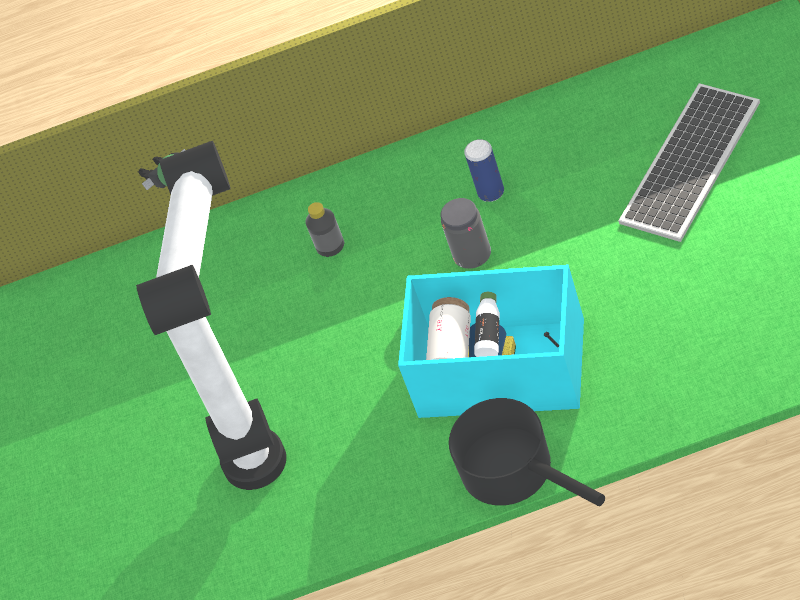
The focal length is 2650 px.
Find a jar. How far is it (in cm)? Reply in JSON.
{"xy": [465, 233], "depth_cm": 496.3}
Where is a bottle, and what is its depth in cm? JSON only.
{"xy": [487, 326], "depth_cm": 478.2}
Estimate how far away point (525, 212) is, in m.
5.106
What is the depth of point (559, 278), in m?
4.815
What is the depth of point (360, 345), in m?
5.005
